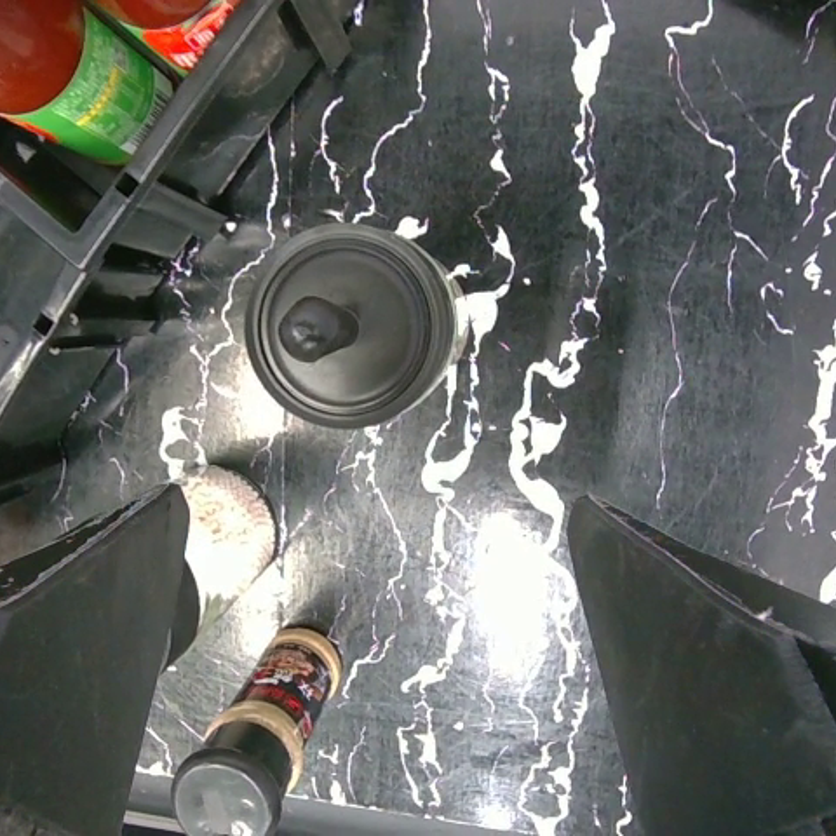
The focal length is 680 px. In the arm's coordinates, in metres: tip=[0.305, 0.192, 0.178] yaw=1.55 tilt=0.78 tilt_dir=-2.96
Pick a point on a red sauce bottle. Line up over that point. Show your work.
Red sauce bottle: pixel (37, 61)
Going straight down, the gripper lands at: (450, 429)
Error right in the image ≈ -0.118 m
Error up in the image ≈ 0.129 m
Image right, in the arm's axes = (cos(yaw), sin(yaw)) = (cos(1.55), sin(1.55)) = (0.021, 1.000)
Image up, in the arm's axes = (-sin(yaw), cos(yaw)) = (-1.000, 0.021)
Move = error right * image right + error up * image up = -0.118 * (0.021, 1.000) + 0.129 * (-1.000, 0.021) = (-0.131, -0.115) m
Target = tip + move = (0.305, 0.192) + (-0.131, -0.115) = (0.174, 0.077) m
Length of the move = sqrt((-0.131)^2 + (-0.115)^2) = 0.174 m
Already lined up (within 0.02 m)? 0.174 >= 0.02, so no
